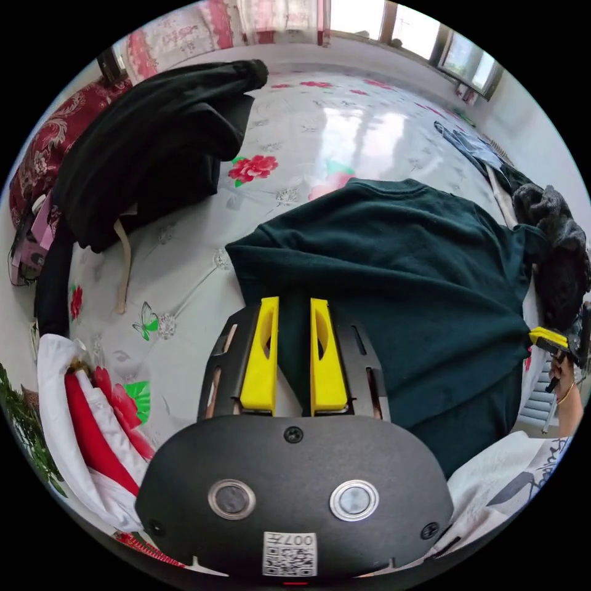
Depth of the point at <378, 319> from the viewer? -> ~7.3in
Could you estimate how far the point at <154, 386> is from the camera? -> ~7.0in
distance the point at <154, 386> and the point at <228, 188> -> ~12.9in
What's the camera depth reading for the point at <228, 188>? -> ~9.5in
Does the point at <395, 322> lie beyond 3.3in of the camera? Answer yes or no. -> Yes
Tell me how far into the scene the point at <414, 242> sits, measured from the camera. -> ~8.2in
Going by depth from the camera, is the point at <287, 393> the nearer one relative to the point at <341, 233>? Answer yes or no. -> Yes
